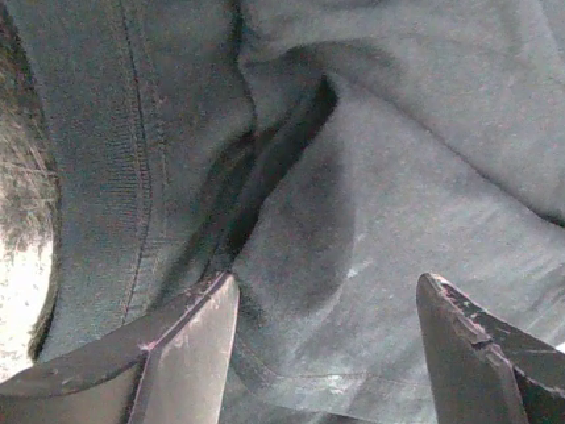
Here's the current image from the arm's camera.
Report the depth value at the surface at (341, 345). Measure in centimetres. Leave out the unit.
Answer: 20.5
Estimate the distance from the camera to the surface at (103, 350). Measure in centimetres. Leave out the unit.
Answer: 8.8
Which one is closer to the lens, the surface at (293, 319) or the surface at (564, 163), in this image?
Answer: surface at (293, 319)
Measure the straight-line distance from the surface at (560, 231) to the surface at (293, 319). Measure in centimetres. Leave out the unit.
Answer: 15.6
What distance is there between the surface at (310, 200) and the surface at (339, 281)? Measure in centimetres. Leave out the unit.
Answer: 3.4
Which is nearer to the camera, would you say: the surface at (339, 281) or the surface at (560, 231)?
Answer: surface at (339, 281)
